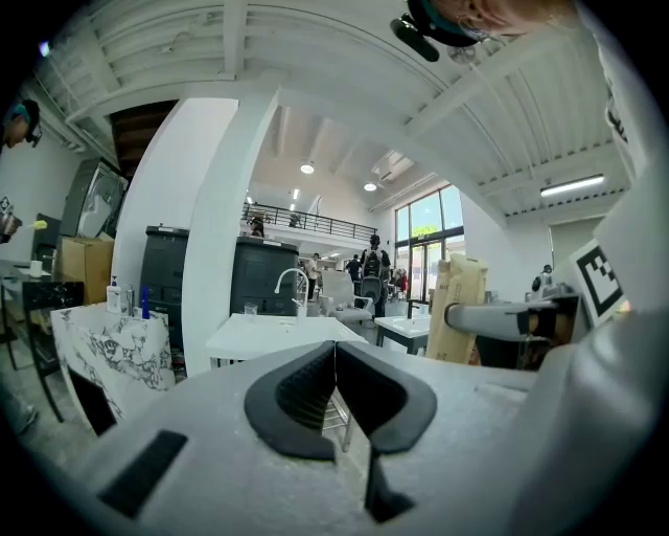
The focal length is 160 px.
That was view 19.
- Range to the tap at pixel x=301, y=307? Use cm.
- 99 cm.
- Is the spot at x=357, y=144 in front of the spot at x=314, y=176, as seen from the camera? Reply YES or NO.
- YES.
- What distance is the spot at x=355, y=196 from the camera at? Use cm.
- 684 cm.
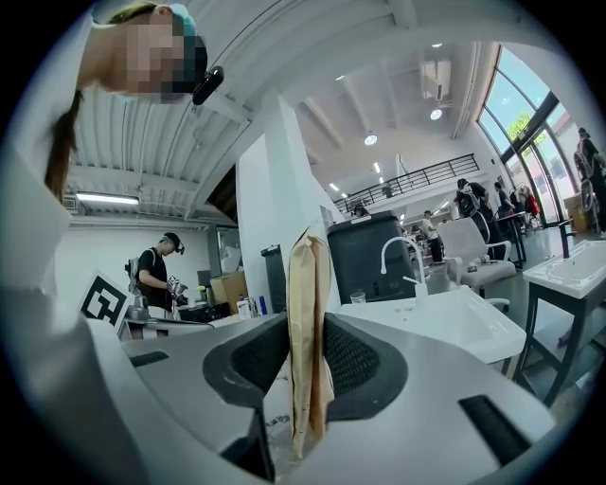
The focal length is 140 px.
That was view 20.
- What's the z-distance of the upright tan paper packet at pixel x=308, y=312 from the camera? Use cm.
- 8 cm.
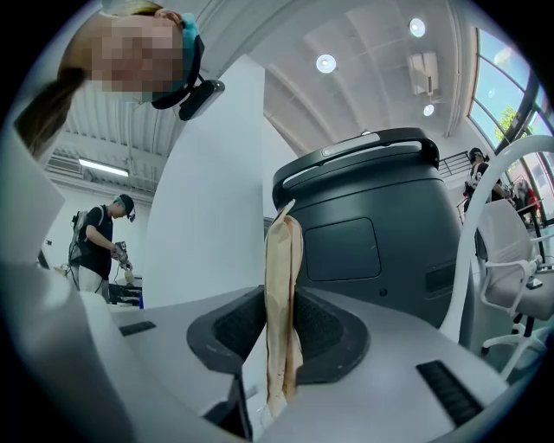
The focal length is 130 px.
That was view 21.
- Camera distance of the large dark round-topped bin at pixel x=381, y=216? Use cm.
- 23 cm.
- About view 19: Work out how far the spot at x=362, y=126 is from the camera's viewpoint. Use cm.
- 132 cm.
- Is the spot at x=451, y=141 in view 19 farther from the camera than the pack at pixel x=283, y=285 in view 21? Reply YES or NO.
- YES.
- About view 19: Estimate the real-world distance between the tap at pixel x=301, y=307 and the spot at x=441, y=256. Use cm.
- 566 cm.
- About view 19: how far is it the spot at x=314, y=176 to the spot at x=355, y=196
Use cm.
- 207 cm.
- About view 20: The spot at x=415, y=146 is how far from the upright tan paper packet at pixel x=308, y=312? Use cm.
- 689 cm.
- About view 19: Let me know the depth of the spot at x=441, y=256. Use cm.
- 497 cm.
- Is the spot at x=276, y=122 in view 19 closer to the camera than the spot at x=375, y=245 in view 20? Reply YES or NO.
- NO.
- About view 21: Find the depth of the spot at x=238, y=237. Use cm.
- 27 cm.
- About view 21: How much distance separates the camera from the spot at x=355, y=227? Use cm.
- 25 cm.
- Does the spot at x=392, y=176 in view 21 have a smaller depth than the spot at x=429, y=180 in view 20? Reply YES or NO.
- YES.
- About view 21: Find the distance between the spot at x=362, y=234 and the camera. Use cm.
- 24 cm.
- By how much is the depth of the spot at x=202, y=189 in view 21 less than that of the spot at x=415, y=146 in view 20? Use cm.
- 380 cm.
